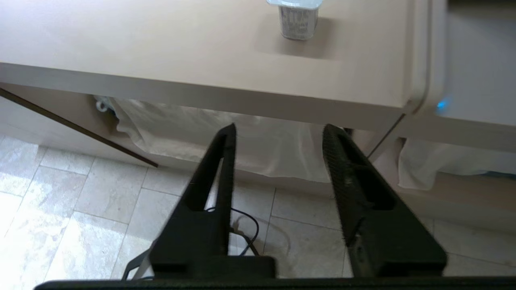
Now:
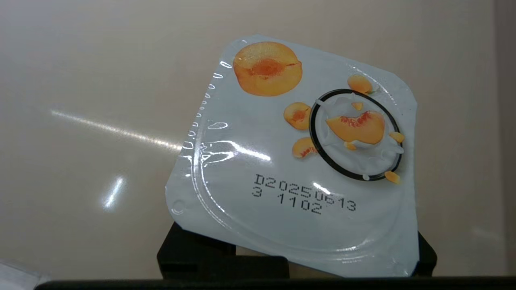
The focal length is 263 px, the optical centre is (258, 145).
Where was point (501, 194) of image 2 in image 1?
[408, 21]
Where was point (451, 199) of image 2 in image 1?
[384, 28]
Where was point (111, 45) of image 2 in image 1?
out of view
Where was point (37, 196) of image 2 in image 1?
[190, 61]
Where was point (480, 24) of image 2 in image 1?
out of view
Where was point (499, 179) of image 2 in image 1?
[407, 15]
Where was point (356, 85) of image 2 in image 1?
out of view
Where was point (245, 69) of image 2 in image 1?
out of view
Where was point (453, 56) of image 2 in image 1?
out of view
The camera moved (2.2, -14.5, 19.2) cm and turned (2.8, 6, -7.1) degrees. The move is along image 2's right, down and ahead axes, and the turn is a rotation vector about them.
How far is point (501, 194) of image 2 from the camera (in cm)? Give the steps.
In image 1: (408, 21)
Lens distortion: small
Without the rotation = (408, 21) rotated by (-2.8, -6, 7.1) degrees = (383, 59)
Shift in y = 59 - 194 = -135 px
Pixels from centre = 59 - 145 = -86 px
Depth = (focal length * move down - pixels from centre * move ahead) / shift = (263 * (-14.5) - (-86) * 19.2) / (-135) = (-3813.5 - (-1651.2)) / (-135) = -2162.3 / (-135) = 16.0 cm
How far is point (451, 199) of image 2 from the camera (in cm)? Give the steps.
In image 1: (384, 28)
Lens distortion: small
Without the rotation = (384, 28) rotated by (-2.8, -6, 7.1) degrees = (361, 62)
Shift in y = 62 - 199 = -137 px
Pixels from centre = 62 - 145 = -83 px
Depth = (focal length * move down - pixels from centre * move ahead) / shift = (263 * (-14.5) - (-83) * 19.2) / (-137) = (-3813.5 - (-1593.6)) / (-137) = -2219.9 / (-137) = 16.2 cm
